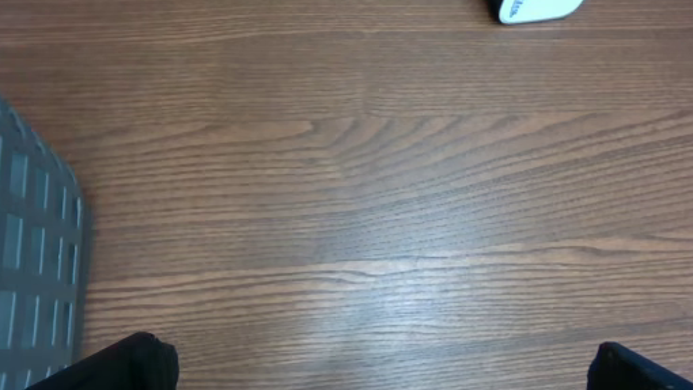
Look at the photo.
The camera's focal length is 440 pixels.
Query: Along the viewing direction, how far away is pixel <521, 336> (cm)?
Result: Approx. 33.6 cm.
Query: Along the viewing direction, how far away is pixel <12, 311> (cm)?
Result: Approx. 22.2 cm.
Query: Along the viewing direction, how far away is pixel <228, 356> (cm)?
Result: Approx. 32.1 cm.
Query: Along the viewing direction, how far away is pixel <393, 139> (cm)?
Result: Approx. 37.9 cm.
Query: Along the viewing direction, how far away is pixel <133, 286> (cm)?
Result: Approx. 33.3 cm.
